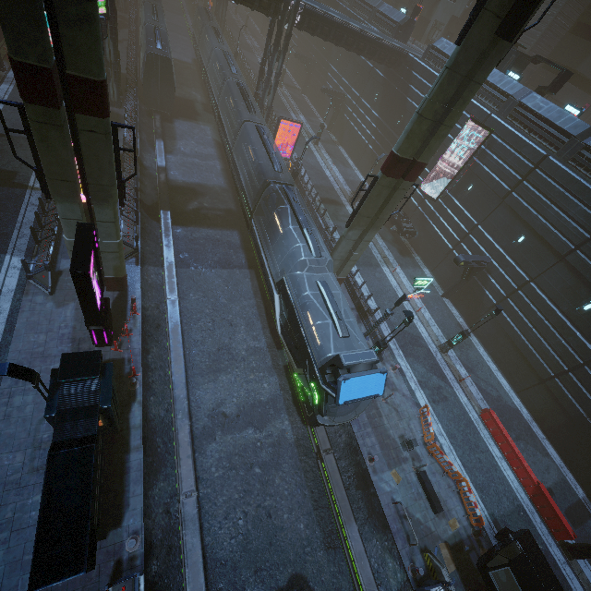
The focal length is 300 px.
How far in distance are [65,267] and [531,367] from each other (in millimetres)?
30468

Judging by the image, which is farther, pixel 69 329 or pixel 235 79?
pixel 235 79

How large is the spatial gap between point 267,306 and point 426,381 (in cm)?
1181

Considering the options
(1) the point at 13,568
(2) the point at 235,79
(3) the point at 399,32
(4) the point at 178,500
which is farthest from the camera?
(3) the point at 399,32

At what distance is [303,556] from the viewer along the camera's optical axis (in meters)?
12.7

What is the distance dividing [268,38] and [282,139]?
8.69 m

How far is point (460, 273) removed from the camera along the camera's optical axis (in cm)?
2583

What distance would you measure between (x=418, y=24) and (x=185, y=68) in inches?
1374

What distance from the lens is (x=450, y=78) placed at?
11.9 metres

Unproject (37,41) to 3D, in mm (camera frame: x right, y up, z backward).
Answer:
(-6827, 6729, -7816)

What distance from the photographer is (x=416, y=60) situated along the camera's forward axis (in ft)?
95.8

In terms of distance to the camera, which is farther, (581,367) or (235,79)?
(235,79)

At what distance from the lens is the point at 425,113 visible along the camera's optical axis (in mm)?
12883

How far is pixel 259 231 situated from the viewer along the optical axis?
19.9 m

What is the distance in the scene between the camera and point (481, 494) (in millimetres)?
16125

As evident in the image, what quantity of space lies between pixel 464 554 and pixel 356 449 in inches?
257

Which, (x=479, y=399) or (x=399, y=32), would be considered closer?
(x=479, y=399)

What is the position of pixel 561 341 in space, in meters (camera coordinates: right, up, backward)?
(17.51, -3.00, -19.42)

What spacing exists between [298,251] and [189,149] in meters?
20.2

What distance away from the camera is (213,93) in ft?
102

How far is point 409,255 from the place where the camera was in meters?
29.1

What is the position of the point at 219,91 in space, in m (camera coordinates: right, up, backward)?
(-8.13, 21.74, -31.55)

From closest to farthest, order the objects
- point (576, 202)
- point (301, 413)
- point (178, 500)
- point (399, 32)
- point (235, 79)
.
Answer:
point (178, 500) < point (301, 413) < point (576, 202) < point (235, 79) < point (399, 32)
